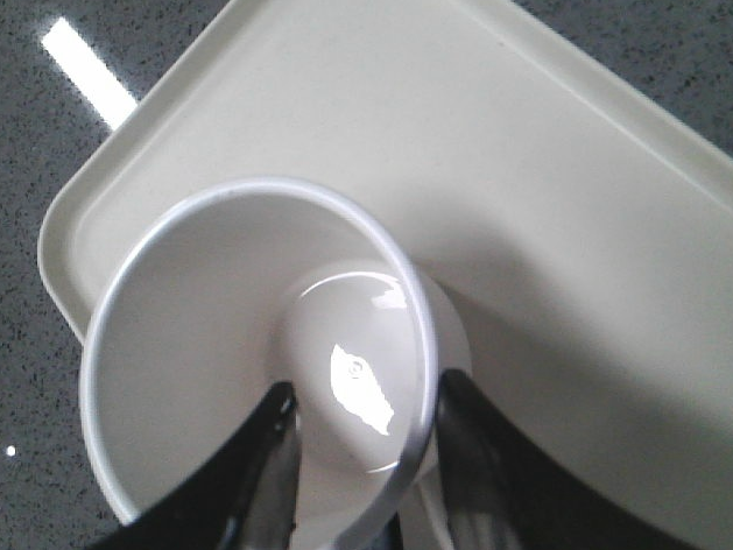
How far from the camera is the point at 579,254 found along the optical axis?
7.99 inches

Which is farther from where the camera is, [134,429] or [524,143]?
[524,143]

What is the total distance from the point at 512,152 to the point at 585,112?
0.03 metres

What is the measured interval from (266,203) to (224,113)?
13.8 cm

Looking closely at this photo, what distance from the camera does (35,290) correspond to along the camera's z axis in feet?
0.92

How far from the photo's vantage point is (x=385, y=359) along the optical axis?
196 millimetres

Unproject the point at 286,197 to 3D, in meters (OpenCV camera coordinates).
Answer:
(-0.019, -0.018, 0.135)

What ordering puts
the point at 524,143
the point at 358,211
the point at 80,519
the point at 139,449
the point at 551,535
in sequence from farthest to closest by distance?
the point at 80,519
the point at 524,143
the point at 139,449
the point at 358,211
the point at 551,535

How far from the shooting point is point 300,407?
19.9cm

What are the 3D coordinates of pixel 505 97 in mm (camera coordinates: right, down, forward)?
(53, -68, 220)

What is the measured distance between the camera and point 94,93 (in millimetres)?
290

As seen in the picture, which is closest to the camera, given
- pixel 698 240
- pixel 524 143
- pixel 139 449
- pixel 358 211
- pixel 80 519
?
pixel 358 211

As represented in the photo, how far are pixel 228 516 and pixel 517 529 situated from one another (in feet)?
0.11

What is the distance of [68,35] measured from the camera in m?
0.30

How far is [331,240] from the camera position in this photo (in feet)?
0.56

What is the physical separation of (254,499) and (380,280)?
0.13 m

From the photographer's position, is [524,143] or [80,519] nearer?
[524,143]

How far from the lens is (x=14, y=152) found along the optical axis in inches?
11.84

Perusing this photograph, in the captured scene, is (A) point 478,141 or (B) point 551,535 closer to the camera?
(B) point 551,535

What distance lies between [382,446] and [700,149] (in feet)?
0.46

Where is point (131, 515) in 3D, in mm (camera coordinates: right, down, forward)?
(-54, 55, 134)

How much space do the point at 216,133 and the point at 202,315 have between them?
11.9 cm

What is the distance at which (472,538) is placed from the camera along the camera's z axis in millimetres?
88
